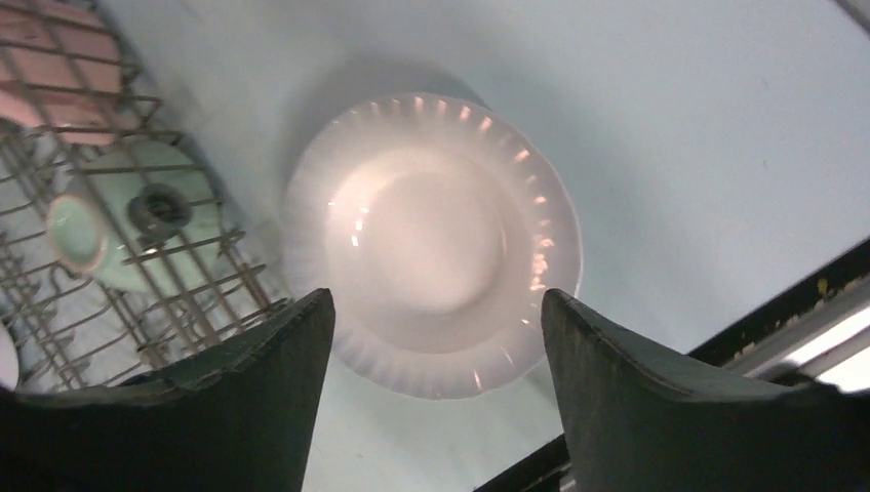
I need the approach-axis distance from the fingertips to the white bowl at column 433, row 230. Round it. Something like 4 inches.
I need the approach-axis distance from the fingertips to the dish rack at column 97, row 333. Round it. Something like 4 inches.
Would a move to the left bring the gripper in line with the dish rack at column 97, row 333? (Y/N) Y
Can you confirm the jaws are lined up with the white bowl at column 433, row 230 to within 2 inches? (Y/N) N
